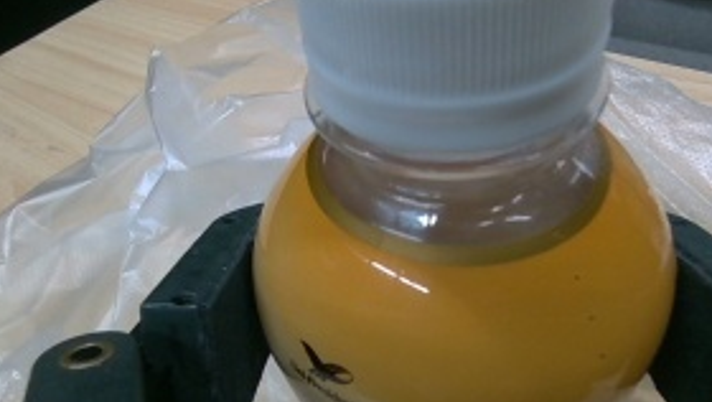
**Question:** Of the two, the white screw cap at x=453, y=3 and the spot at x=255, y=57, which is closest to the camera?
**Answer:** white screw cap at x=453, y=3

**Question:** Relative to the spot at x=181, y=324, how far back does the spot at x=95, y=311 sit in cm? Digits only.
**Answer:** 7.1

**Question:** How far is the spot at x=535, y=398 from me, looking through this camera in cm? Digits only.
**Answer:** 6.3

**Question:** What's the spatial distance between the white screw cap at x=453, y=3 and the spot at x=700, y=31 in cm? Digits only.
**Answer:** 162.7

**Question:** What is the distance between the camera and the spot at x=6, y=85 in cm? Digits only.
**Answer:** 37.6

**Question:** Work out how far the spot at x=700, y=31 is from the camera's viewpoint. Report lengths in cm. Digits only.
**Answer:** 135.3

